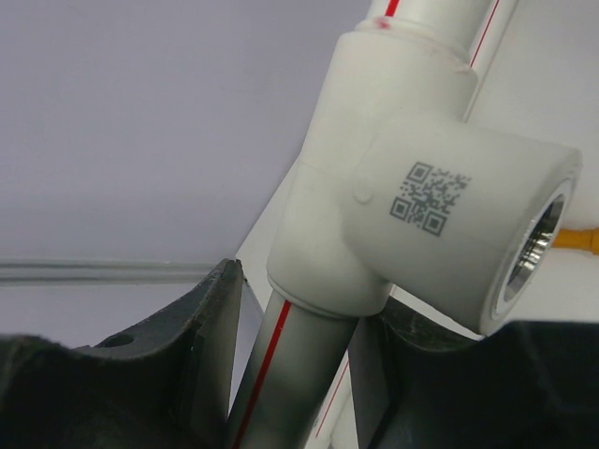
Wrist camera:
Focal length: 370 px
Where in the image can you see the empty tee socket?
(x=440, y=224)

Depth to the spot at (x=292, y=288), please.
Approximately 3.5 inches.

